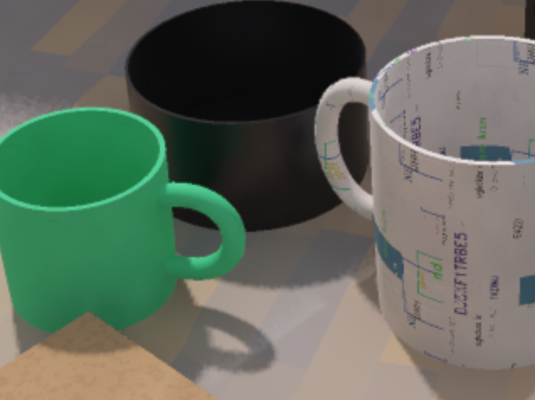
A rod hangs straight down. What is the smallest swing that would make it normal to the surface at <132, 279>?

About 89 degrees

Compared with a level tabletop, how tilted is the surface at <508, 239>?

About 89 degrees

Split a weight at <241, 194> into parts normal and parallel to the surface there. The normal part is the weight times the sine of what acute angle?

About 1 degree

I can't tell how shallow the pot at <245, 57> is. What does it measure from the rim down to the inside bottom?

About 2 inches

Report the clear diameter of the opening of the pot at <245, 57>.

About 4 inches

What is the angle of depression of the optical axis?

About 36 degrees

